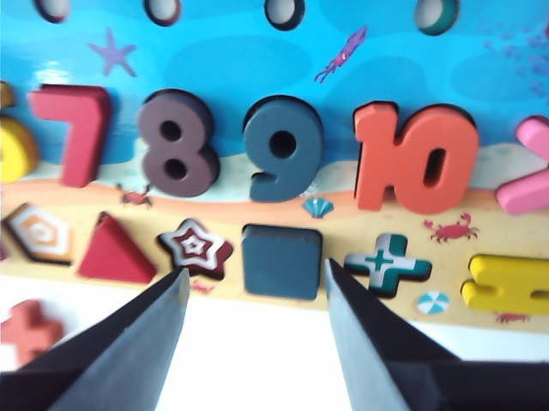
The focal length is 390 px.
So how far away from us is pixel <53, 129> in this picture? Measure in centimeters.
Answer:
roughly 15.0 cm
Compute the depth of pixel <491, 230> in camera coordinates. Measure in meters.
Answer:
roughly 0.149 m
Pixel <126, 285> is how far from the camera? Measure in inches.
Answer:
roughly 7.6 in
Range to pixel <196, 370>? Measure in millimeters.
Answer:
roughly 205 mm
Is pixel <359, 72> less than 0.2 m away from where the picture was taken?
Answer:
yes
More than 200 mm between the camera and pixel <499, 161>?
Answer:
no
